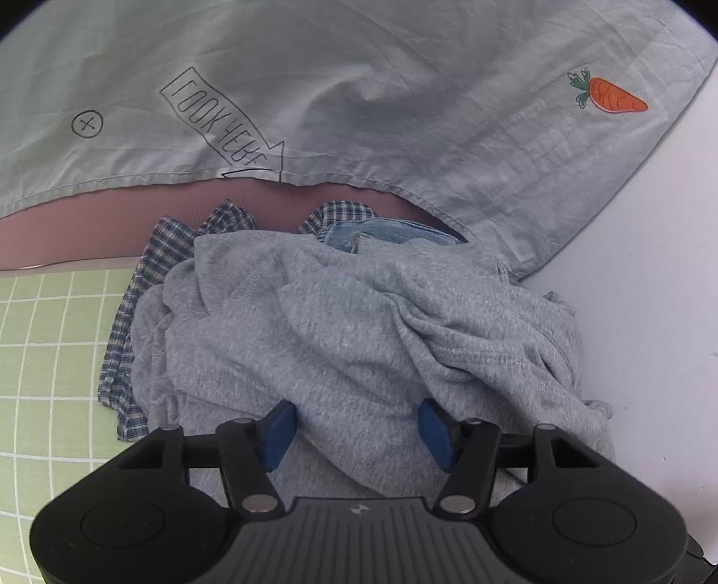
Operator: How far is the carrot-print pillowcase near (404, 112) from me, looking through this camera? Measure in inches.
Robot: 9.5 in.
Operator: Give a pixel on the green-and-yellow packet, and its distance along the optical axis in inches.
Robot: Not in this picture.
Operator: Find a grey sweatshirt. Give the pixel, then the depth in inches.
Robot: (359, 323), 5.2 in
